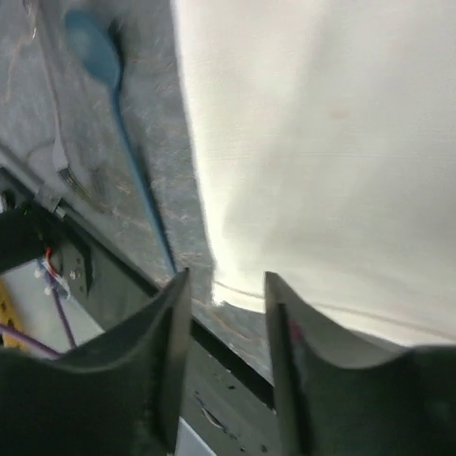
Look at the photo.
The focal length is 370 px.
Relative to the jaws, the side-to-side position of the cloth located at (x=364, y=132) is 5.1 cm to the right.
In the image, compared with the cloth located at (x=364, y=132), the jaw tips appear lower.
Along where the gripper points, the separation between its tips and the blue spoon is 13.9 cm.
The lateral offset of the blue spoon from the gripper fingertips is 7.9 cm to the left.
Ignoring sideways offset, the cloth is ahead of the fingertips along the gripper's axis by 3.5 cm.
